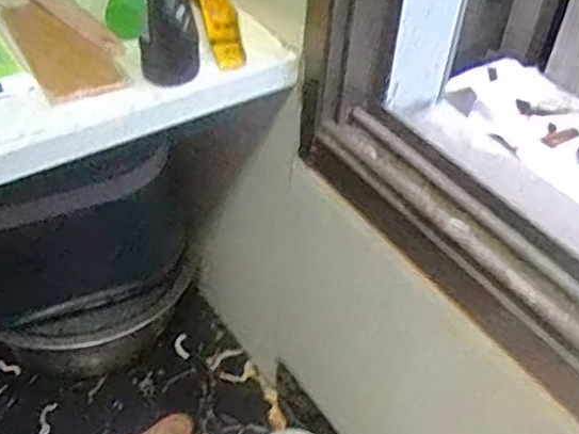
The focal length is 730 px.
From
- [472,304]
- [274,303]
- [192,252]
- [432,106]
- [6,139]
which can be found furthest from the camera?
[274,303]

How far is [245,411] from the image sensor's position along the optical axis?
86.1cm

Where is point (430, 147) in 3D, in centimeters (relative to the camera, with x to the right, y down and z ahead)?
(11.2, -5.5, 60.1)

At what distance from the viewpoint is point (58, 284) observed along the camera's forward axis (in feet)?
2.381

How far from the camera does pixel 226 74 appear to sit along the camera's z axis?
0.560 metres

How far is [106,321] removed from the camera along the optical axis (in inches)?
30.69

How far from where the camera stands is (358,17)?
0.564 meters

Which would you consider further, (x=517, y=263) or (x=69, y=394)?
(x=69, y=394)

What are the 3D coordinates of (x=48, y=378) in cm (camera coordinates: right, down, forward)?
(-28.3, 18.9, 83.2)

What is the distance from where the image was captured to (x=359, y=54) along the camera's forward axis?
588 millimetres

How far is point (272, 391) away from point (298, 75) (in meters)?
0.434

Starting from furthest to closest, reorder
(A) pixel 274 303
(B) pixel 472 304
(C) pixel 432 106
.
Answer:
(A) pixel 274 303 > (C) pixel 432 106 > (B) pixel 472 304

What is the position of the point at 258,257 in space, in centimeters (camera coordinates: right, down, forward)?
(-4.0, 5.2, 92.3)

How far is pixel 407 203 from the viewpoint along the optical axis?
0.561 metres

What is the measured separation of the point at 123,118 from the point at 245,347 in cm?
46.2

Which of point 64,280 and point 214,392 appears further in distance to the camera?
point 214,392

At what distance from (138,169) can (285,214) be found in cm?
24.4

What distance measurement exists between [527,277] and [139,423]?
0.531 metres

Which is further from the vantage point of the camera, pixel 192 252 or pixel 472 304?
pixel 192 252

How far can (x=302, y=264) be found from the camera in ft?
2.918

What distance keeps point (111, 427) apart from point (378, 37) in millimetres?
552

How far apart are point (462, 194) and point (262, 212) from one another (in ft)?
1.245

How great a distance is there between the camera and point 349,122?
623 mm
